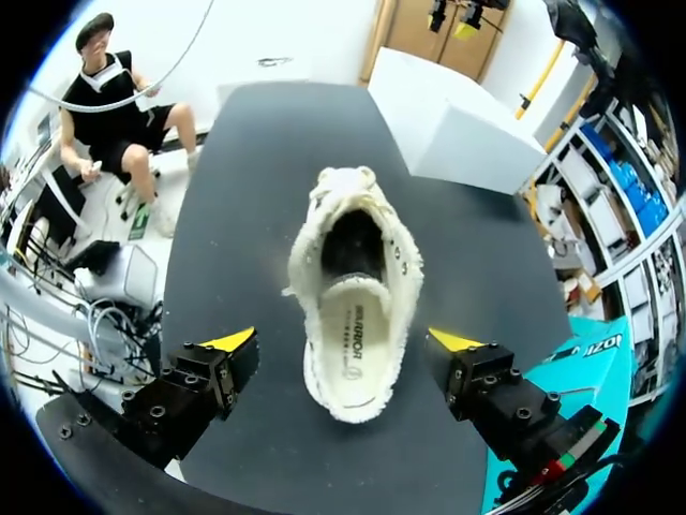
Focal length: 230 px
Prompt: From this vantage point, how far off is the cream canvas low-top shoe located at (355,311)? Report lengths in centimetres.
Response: Estimated at 21.1 cm.

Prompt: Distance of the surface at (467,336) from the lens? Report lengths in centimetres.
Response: Roughly 23.6 cm.

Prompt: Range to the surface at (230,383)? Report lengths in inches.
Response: Maybe 3.0 in.

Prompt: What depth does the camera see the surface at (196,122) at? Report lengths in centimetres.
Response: Estimated at 115.8 cm.

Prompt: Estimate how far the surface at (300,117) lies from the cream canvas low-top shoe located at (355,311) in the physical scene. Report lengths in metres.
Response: approx 0.380 m

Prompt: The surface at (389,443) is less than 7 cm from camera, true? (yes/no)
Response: No

